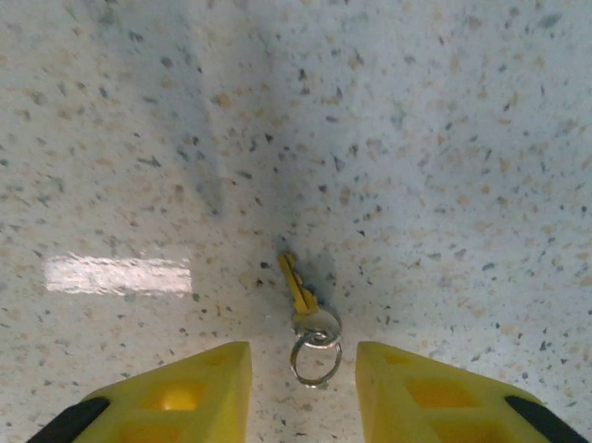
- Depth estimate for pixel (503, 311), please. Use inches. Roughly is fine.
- ~4 in
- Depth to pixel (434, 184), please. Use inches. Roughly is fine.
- ~4 in
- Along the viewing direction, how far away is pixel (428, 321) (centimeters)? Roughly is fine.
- ~10 cm
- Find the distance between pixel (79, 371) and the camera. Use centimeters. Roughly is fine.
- ~11 cm
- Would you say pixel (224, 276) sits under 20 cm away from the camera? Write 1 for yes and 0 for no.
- 1
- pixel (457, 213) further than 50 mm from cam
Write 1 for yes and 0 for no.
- 1
